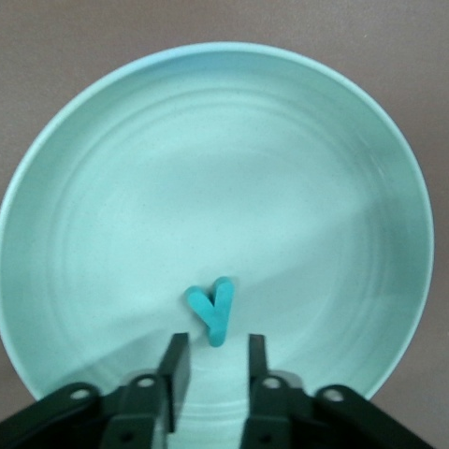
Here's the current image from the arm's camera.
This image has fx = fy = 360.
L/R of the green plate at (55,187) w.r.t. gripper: left
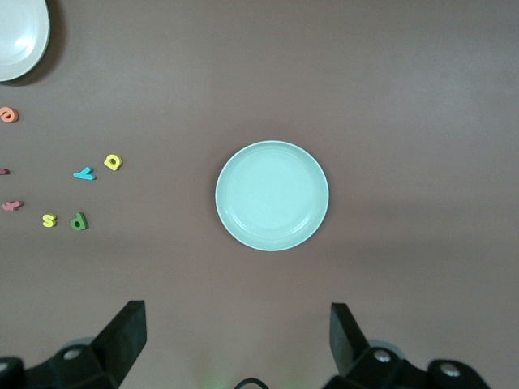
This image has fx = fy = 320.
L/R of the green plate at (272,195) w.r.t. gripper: right
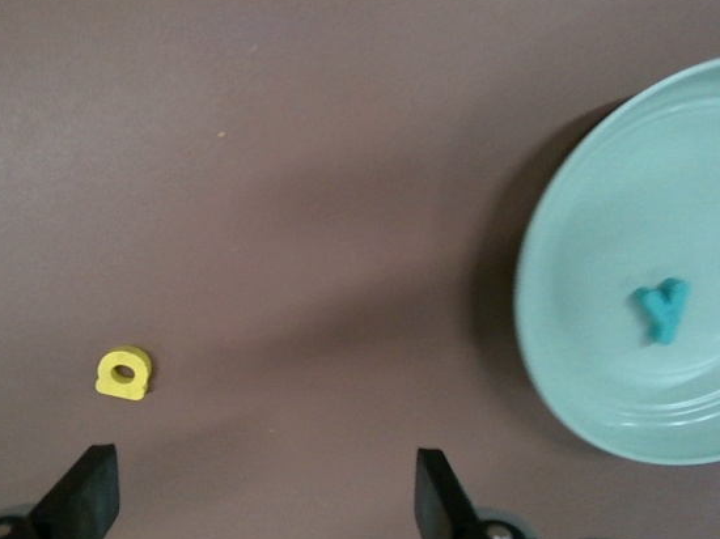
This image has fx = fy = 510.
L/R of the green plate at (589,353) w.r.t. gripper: right
